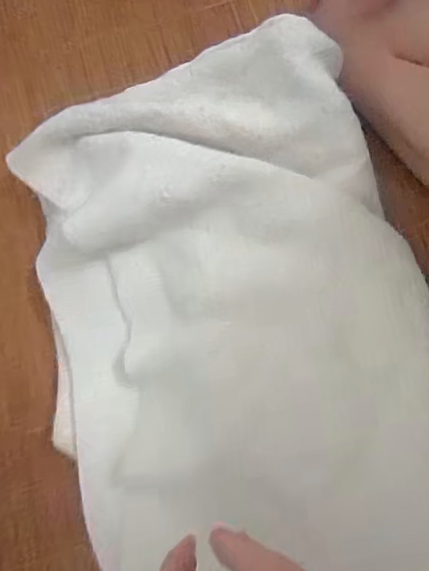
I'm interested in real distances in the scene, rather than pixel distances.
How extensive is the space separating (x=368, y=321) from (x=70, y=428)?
0.277 meters

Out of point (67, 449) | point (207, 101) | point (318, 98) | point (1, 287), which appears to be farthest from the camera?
point (1, 287)

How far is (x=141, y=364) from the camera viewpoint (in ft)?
1.514

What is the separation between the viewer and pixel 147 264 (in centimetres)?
45.4

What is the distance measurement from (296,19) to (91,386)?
0.374m

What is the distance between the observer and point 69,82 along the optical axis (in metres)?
0.520

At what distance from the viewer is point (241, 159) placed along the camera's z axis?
402 mm

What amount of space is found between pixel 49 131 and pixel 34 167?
39mm

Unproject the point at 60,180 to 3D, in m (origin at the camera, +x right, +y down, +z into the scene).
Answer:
(-0.142, -0.104, 0.461)

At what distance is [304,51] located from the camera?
373 millimetres

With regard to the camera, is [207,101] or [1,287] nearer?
[207,101]

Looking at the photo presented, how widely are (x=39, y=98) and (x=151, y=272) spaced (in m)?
0.243

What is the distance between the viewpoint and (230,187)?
0.406 m

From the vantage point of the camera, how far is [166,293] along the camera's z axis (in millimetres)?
454

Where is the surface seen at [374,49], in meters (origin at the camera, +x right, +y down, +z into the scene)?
(0.148, -0.222, 0.391)

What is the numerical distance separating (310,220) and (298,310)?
81 mm

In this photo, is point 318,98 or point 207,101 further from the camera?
point 207,101

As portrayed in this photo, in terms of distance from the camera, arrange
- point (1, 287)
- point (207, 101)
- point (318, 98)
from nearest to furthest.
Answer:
1. point (318, 98)
2. point (207, 101)
3. point (1, 287)

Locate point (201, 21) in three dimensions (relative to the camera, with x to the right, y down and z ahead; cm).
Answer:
(-1.6, -30.7, 50.5)

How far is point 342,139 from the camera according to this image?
0.398 metres

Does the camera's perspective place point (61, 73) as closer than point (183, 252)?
No

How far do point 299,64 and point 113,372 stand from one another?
1.052ft

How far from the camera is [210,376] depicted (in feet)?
1.441
